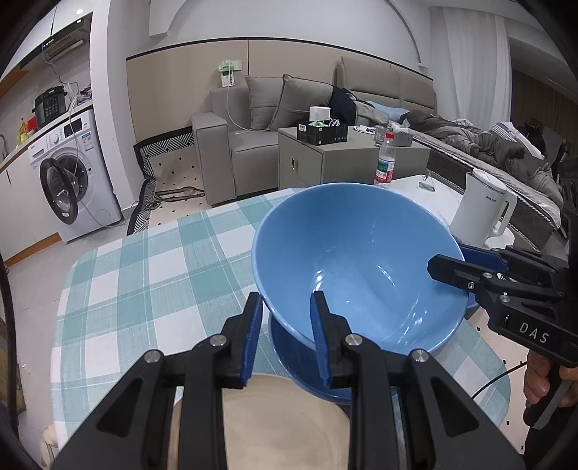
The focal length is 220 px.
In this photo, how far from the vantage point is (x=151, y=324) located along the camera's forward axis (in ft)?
0.90

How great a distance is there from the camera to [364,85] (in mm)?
1821

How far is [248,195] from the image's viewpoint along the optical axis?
1.44 m

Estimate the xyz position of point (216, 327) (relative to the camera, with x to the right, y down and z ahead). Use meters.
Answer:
(-0.099, 0.122, 0.281)

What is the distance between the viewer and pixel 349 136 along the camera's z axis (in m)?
0.94

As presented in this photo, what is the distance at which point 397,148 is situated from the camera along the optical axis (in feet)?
2.81

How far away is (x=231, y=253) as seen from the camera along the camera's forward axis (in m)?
0.40

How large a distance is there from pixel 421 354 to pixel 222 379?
0.07 metres

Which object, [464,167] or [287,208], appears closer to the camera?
[287,208]

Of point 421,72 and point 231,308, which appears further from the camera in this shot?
point 421,72

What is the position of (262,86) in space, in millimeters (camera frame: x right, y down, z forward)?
(-191, -1163, 1388)

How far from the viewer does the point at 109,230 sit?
1.21 meters

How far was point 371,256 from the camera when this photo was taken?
0.21m

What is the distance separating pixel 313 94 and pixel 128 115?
56.43 inches

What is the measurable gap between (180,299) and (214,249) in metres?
0.12

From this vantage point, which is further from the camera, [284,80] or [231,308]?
[284,80]

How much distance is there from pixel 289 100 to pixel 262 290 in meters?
1.54
